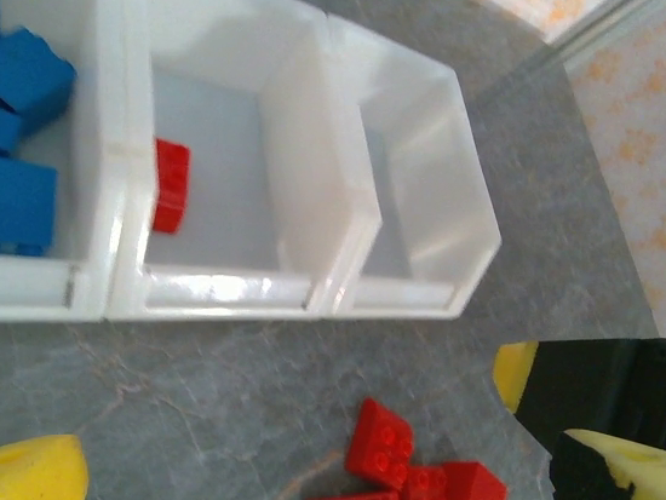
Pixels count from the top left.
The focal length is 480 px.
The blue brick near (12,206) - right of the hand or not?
No
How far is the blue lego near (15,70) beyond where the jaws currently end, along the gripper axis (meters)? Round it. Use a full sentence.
The fingertips would draw level with the blue lego near (15,70) after a forward move of 0.17 m.
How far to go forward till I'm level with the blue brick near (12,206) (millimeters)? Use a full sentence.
The gripper's remaining advance to be level with the blue brick near (12,206) is 124 mm.
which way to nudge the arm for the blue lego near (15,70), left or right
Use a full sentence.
With the gripper as reference, the blue lego near (15,70) sits to the left.
